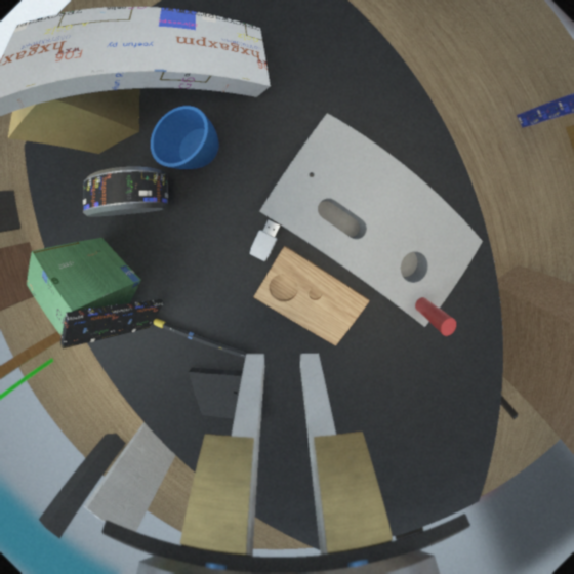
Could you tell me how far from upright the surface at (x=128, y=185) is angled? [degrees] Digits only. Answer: 44
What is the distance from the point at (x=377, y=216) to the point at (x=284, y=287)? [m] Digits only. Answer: 0.109
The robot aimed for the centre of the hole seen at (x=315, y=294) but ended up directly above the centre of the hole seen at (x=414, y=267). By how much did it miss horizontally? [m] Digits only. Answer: 0.090
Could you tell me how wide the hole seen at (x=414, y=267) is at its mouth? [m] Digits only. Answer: 0.027
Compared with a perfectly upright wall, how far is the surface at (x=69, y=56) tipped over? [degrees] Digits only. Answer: 46
